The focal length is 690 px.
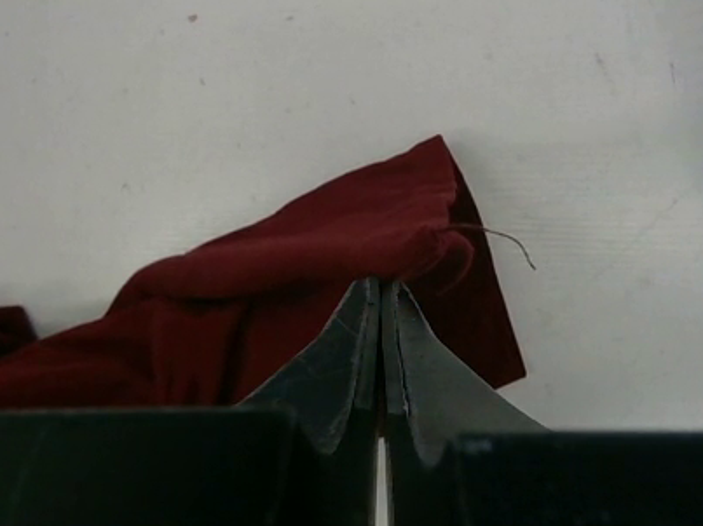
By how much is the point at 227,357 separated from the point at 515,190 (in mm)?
192

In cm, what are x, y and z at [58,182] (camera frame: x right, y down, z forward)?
(-20.5, -5.7, 48.7)

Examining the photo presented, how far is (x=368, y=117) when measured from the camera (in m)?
0.43

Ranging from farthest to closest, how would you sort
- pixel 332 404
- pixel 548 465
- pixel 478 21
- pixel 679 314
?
pixel 478 21
pixel 679 314
pixel 332 404
pixel 548 465

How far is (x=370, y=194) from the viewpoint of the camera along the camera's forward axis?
0.40 m

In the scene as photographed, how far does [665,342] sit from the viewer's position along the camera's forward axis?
37.8 cm

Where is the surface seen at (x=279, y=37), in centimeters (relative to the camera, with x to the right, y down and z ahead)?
(-4.8, -15.0, 45.0)

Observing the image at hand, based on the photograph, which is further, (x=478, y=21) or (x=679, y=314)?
(x=478, y=21)

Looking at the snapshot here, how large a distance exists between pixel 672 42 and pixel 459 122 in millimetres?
133

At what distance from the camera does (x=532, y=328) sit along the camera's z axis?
397 mm

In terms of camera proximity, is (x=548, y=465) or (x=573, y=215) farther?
(x=573, y=215)

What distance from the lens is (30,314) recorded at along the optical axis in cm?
48.5

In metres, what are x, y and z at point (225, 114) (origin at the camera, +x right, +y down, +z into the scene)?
(-0.084, -0.100, 0.457)

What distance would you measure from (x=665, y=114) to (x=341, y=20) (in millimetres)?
211

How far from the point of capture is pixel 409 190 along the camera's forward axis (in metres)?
0.39

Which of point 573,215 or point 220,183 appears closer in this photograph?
point 573,215

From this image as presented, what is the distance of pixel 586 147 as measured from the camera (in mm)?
395

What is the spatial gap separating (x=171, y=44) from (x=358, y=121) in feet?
0.48

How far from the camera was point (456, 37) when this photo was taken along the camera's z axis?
419 millimetres

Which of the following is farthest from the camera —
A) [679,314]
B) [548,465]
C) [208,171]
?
[208,171]

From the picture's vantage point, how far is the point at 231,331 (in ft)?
1.25

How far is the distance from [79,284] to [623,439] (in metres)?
0.49

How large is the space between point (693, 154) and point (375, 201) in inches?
7.26
